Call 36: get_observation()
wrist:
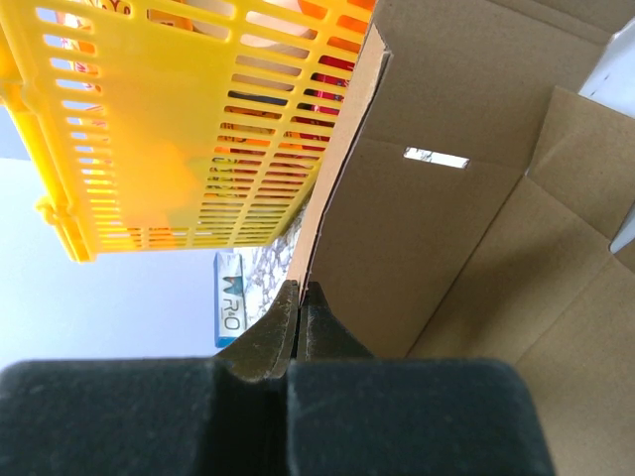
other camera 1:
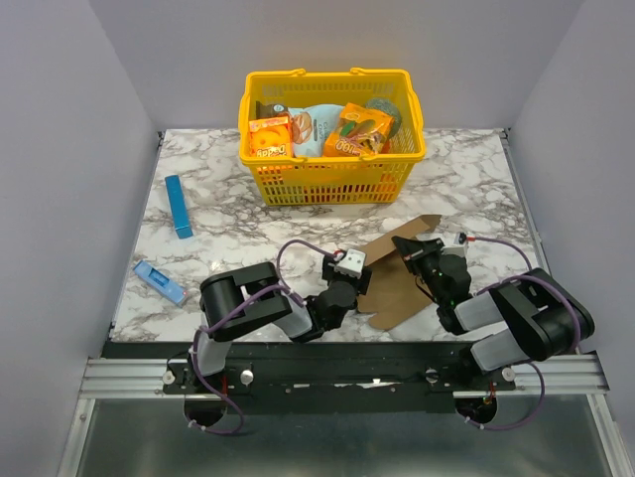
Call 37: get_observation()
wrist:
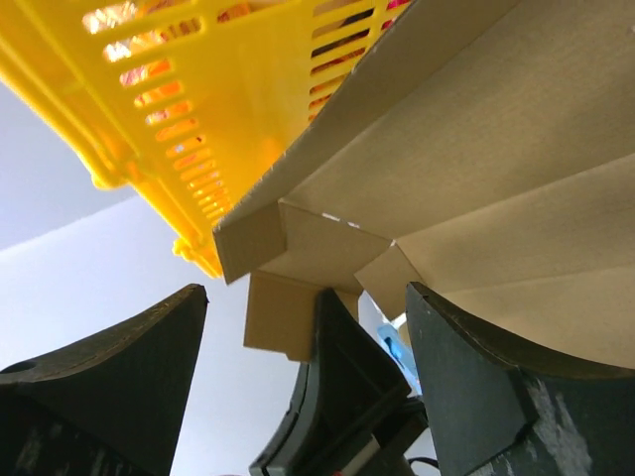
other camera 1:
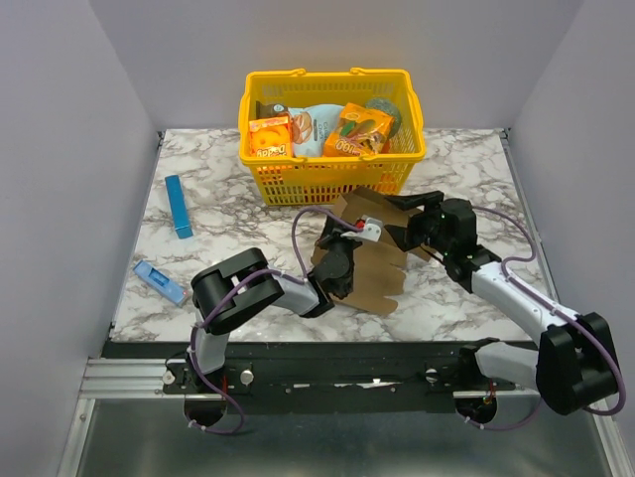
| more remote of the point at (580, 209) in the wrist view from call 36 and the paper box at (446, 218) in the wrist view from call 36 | the paper box at (446, 218) in the wrist view from call 36 |
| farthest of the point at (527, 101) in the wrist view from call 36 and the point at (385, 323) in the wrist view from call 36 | the point at (385, 323) in the wrist view from call 36 |
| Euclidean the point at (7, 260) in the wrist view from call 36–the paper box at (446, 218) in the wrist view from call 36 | 865 mm |
